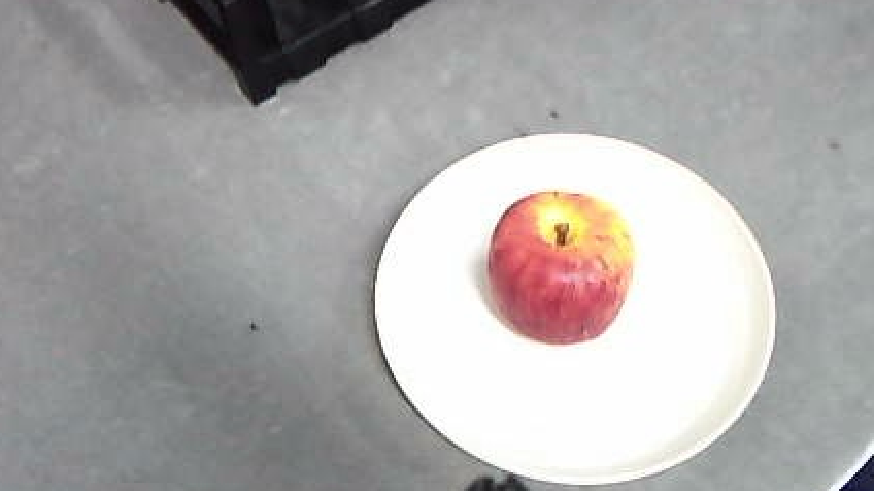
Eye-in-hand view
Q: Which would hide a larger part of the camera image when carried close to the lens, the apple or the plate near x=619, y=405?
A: The plate
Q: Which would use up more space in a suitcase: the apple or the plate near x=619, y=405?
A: The plate
